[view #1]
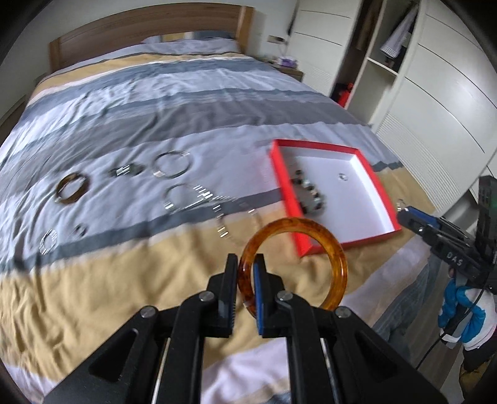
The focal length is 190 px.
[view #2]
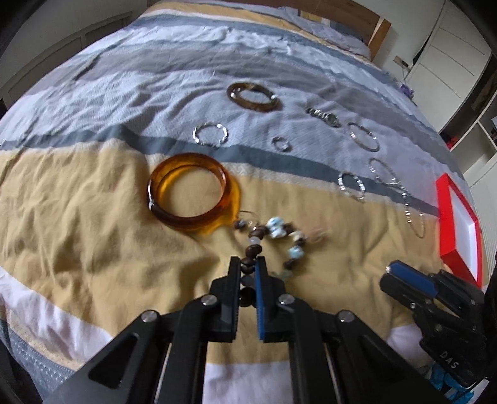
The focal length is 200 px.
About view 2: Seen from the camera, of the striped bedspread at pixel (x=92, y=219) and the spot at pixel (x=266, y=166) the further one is the spot at pixel (x=266, y=166).
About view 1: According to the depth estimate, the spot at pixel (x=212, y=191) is 11 in from the camera.
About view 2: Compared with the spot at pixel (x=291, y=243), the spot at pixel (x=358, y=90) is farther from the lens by 10 in.
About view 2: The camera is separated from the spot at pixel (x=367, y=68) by 30 in.
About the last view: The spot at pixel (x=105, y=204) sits 5 in from the camera.
